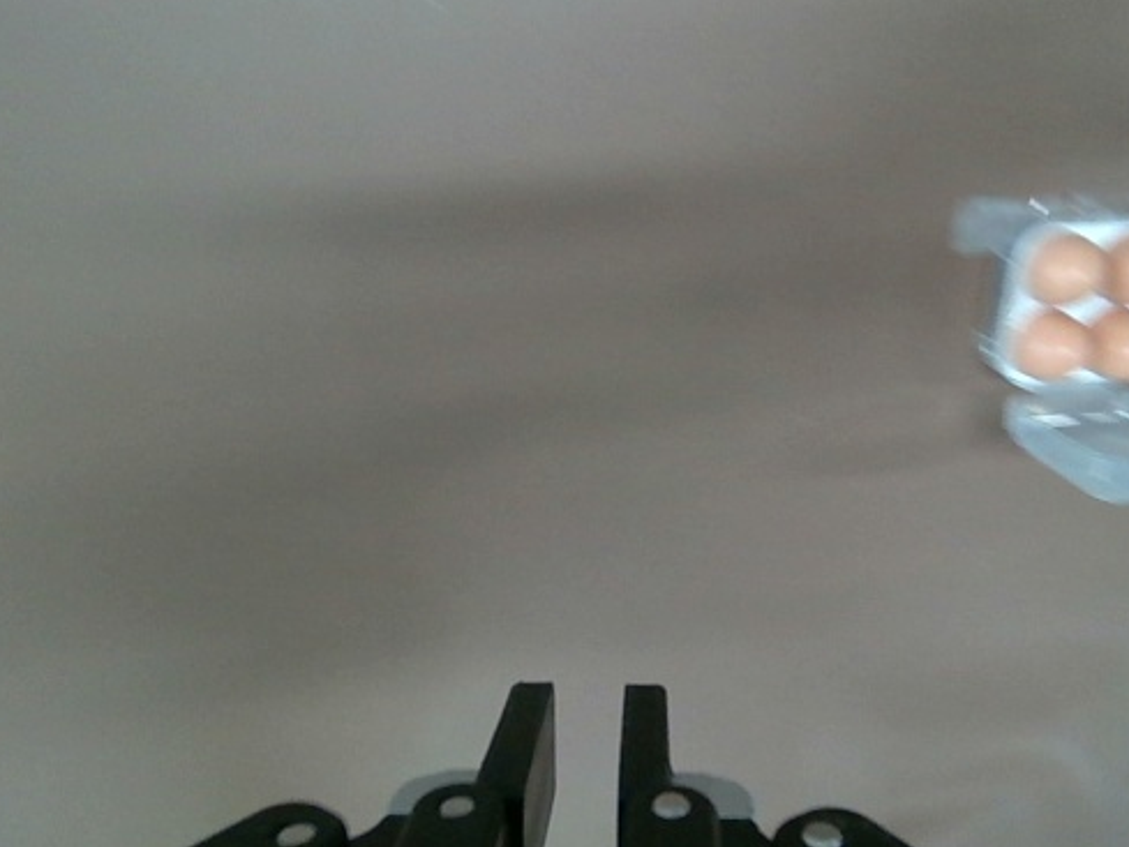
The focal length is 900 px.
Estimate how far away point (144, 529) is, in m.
0.501
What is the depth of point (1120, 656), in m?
0.708
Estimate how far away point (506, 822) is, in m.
0.126
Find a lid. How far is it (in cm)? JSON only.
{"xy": [1127, 446], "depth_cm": 50.6}
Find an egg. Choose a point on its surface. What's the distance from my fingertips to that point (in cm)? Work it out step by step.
Where the fingertips would meet: pixel (588, 738), depth: about 16.4 cm
Egg: pixel (1127, 342), depth: about 51.3 cm
Forward = object depth - fingertip depth = 51.3 - 16.4 = 34.9 cm
Right of the fingertips: about 28.9 cm
Down from the fingertips: about -9.5 cm
Total distance = sqrt(forward^2 + right^2 + down^2) = sqrt(34.9^2 + 28.9^2 + (-9.5)^2) = 46.3 cm
